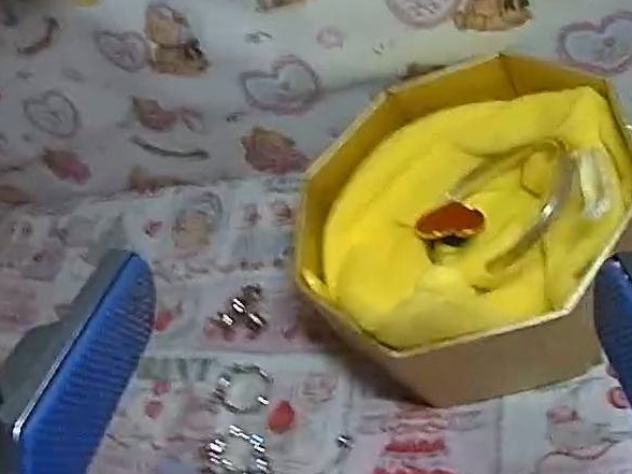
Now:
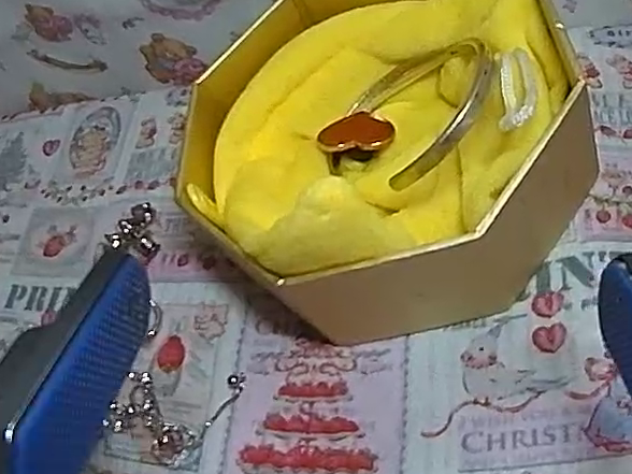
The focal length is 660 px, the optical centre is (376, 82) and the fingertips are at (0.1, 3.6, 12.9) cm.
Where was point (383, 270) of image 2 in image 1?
[482, 343]
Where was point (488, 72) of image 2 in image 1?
[569, 169]
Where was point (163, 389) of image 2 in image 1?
[274, 448]
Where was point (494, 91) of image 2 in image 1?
[575, 187]
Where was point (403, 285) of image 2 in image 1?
[498, 355]
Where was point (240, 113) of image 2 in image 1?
[344, 203]
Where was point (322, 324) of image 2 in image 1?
[425, 390]
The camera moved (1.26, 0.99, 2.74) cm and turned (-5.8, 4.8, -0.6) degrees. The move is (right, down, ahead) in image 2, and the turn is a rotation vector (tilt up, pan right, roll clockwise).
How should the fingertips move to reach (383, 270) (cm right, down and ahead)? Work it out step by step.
In image 1: (482, 343)
Lens distortion: too large to triangulate
Depth ≈ 14.6 cm
Right of the camera = (x - centre x) · depth / focal length = (383 - 376) · 14.6 / 660 = 0.2 cm
Down from the camera = (y - centre y) · depth / focal length = (270 - 82) · 14.6 / 660 = 4.2 cm
From the fingertips = (right, down, depth) - fingertips = (0.2, 4.2, 14.6) - (0.1, 3.6, 12.9) = (0.1, 0.6, 1.7) cm
Would the fingertips close on that exact spot? maybe
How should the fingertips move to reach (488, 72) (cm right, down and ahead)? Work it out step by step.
In image 1: (569, 169)
Lens distortion: too large to triangulate
Depth ≈ 17.5 cm
Right of the camera = (x - centre x) · depth / focal length = (488 - 376) · 17.5 / 660 = 3.0 cm
Down from the camera = (y - centre y) · depth / focal length = (72 - 82) · 17.5 / 660 = -0.3 cm
From the fingertips = (right, down, depth) - fingertips = (3.0, -0.3, 17.5) - (0.1, 3.6, 12.9) = (2.9, -3.9, 4.6) cm
Would the fingertips close on that exact spot? no
